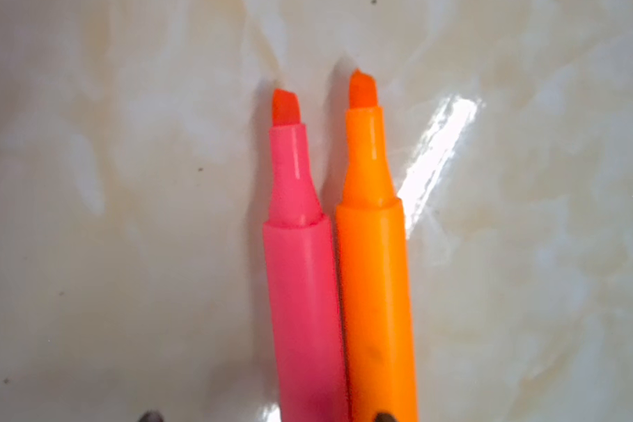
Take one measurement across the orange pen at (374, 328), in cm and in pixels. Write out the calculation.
Physical span: about 1.5 cm
Opposite edges: (344, 331), (412, 326)
Span in pixels = sqrt((412 - 344)^2 + (331 - 326)^2) = 68 px
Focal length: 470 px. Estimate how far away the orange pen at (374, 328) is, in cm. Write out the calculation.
Distance = focal length * physical span / span in pixels = 470 * 1.5 / 68 = 10.4 cm
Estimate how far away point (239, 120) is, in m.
0.106
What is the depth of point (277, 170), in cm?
9.9
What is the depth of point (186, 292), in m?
0.110
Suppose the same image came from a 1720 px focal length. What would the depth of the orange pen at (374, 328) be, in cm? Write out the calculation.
Distance = focal length * physical span / span in pixels = 1720 * 1.5 / 68 = 37.9 cm
